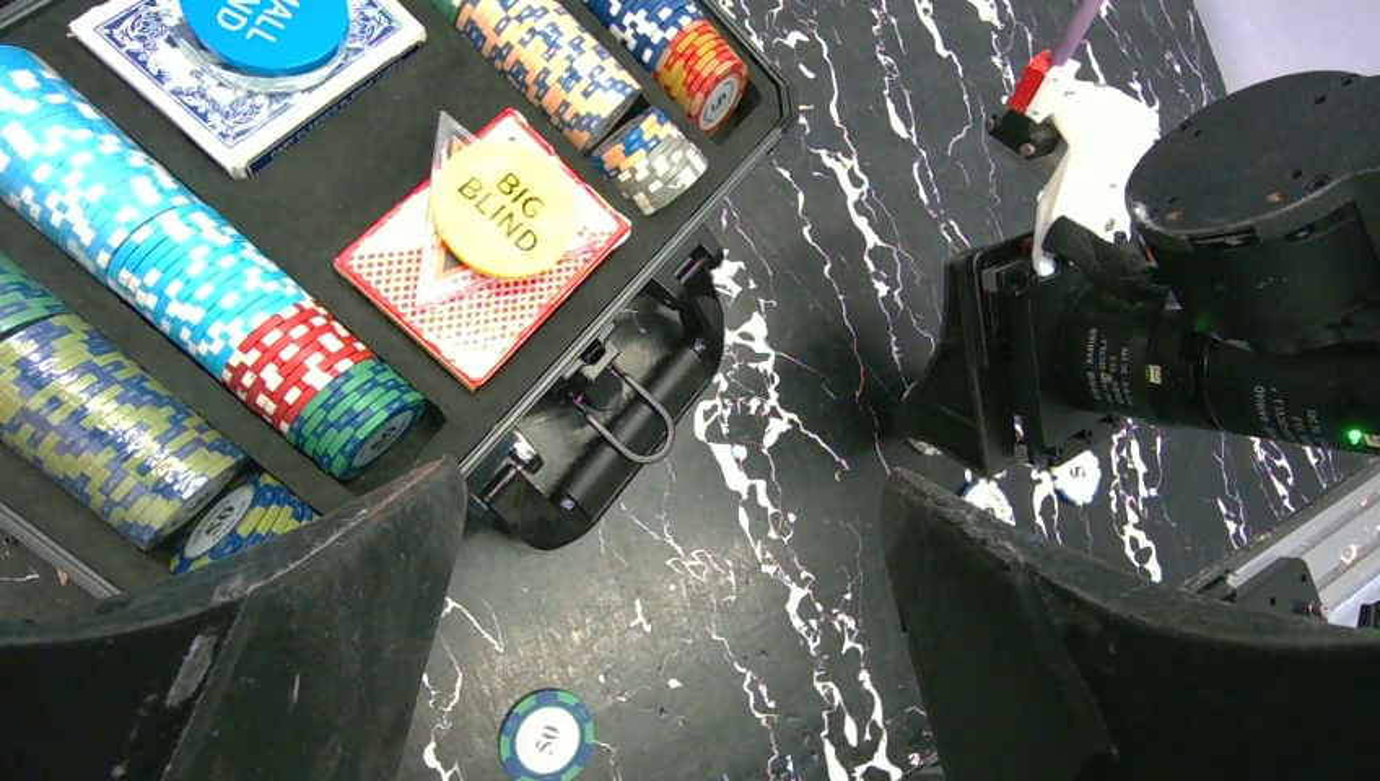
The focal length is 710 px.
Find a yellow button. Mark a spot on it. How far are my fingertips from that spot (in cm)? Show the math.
Where the fingertips would meet: at (666, 481), depth ~ 14.9 cm
Yellow button: at (500, 186), depth ~ 24.7 cm
Ahead = object depth - fingertip depth = 24.7 - 14.9 = 9.8 cm
Right of the fingertips ~ -6.0 cm
Down from the fingertips ~ -9.2 cm
Distance = sqrt(ahead**2 + right**2 + down**2) = sqrt(9.8**2 + (-6.0)**2 + (-9.2)**2) = 14.7 cm
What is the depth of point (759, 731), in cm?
33.3
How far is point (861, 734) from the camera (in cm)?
35.3
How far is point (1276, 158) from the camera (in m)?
0.17
